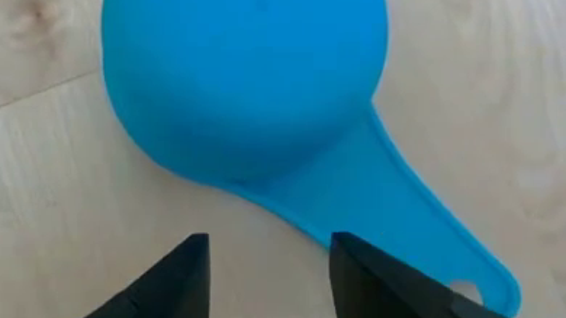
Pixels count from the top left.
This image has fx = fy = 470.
camera-to-spot at (45, 122) distance: 11.7 centimeters.
range offset the spot at (5, 173) behind the overturned light blue cup at (250, 39): 2.3 centimeters.
sensor-to-spot at (293, 182) distance: 13.3 centimeters.
the overturned light blue cup at (250, 39) distance from the spot at (45, 122): 6.3 centimeters.
camera range to the spot at (515, 42): 15.4 centimeters.
